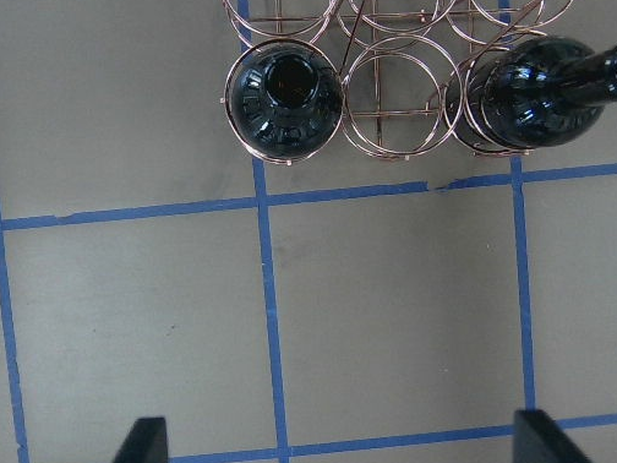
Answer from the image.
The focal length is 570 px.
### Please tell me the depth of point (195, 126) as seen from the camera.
Around 51.4 centimeters.

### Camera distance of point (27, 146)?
Around 51.0 centimeters.

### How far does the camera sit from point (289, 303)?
Depth: 53.2 centimeters.

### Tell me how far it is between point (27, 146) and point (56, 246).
9.5 centimeters or so.

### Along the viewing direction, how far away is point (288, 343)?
Its depth is about 53.6 centimeters.

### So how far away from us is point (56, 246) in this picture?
I'd estimate 51.9 centimeters.

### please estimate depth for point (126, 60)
That's 50.6 centimeters.

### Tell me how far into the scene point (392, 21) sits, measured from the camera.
I'd say 51.2 centimeters.

